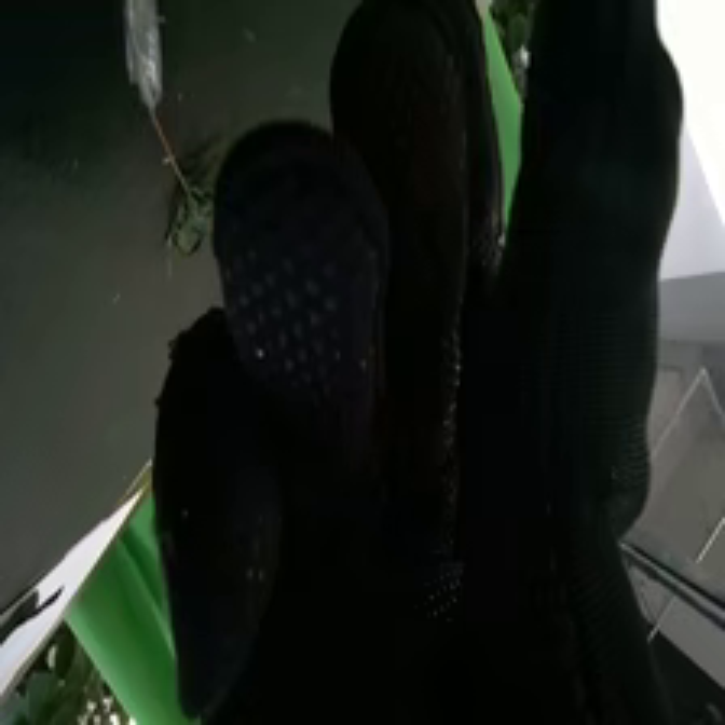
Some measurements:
Prompt: please estimate depth for the spot at (27, 555)
Give it in millimetres.
Response: About 197 mm.

Prompt: depth of the spot at (131, 470)
Give it in millimetres.
Response: About 274 mm.

Prompt: Report the depth value at the spot at (50, 584). Give it in millimetres.
Response: About 263 mm.

Prompt: If I'm looking through this camera, how far away is the spot at (21, 593) (millimetres)?
Response: About 222 mm.

